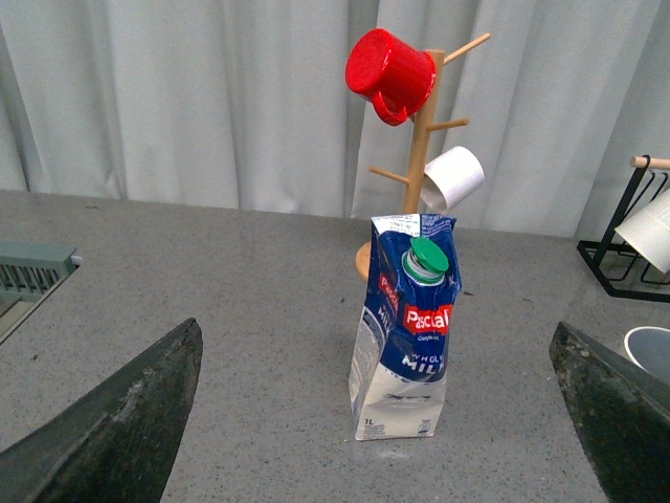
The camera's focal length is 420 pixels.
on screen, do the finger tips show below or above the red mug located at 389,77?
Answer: below
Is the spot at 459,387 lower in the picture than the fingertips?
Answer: yes
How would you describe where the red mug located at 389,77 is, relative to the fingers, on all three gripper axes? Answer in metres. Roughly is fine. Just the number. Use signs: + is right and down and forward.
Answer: [0.04, -0.02, 0.36]
